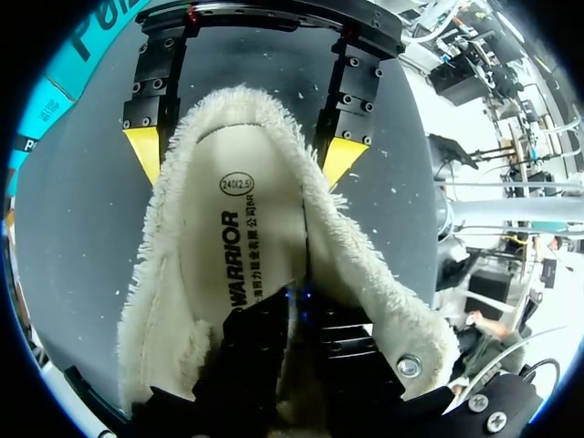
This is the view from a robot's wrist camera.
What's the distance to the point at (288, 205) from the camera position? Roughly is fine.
about 10 centimetres
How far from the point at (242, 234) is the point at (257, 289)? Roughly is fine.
about 3 centimetres
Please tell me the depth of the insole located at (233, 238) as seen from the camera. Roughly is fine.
about 9 centimetres
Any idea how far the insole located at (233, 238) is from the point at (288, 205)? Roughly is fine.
about 3 centimetres
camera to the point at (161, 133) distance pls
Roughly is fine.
about 6 centimetres
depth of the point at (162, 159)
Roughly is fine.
about 7 centimetres
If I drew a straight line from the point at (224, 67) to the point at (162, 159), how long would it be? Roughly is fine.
about 10 centimetres
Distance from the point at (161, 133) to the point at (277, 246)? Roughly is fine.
about 8 centimetres
